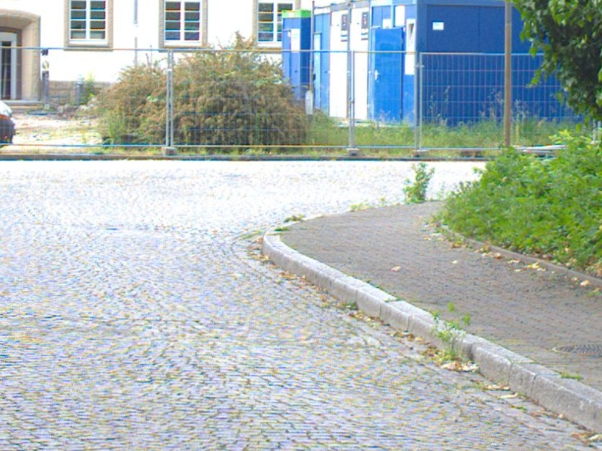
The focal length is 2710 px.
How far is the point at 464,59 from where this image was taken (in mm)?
54999

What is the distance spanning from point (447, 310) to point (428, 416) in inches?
208

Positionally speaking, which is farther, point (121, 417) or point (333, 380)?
point (333, 380)

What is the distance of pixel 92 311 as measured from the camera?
59.8ft

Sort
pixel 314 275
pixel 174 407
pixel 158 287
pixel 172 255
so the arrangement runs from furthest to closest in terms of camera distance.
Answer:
1. pixel 172 255
2. pixel 314 275
3. pixel 158 287
4. pixel 174 407

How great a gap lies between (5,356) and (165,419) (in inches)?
104

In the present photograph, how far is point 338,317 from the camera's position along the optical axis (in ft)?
61.7

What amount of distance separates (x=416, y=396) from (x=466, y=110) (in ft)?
135

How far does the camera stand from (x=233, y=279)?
21826mm

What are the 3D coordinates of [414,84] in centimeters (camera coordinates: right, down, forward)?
(236, -291, 5645)

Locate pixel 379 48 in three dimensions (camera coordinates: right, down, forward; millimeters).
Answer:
(1750, -3957, 61042)

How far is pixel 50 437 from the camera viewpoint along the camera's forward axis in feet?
38.6

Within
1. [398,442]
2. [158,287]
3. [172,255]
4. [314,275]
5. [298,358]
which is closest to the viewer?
[398,442]

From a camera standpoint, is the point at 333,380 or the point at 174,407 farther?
the point at 333,380

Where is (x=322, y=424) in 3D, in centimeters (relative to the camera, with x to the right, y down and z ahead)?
(10, 91, 1249)

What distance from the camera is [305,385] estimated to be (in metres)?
14.2

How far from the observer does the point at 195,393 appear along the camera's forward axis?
1370 centimetres

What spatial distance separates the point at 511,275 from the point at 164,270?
3.00 meters

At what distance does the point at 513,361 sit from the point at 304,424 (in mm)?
2999

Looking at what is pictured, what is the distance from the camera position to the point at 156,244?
2558 centimetres

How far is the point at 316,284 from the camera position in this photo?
22003 millimetres

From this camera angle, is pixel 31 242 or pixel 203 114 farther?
pixel 203 114

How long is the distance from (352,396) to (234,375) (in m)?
0.83
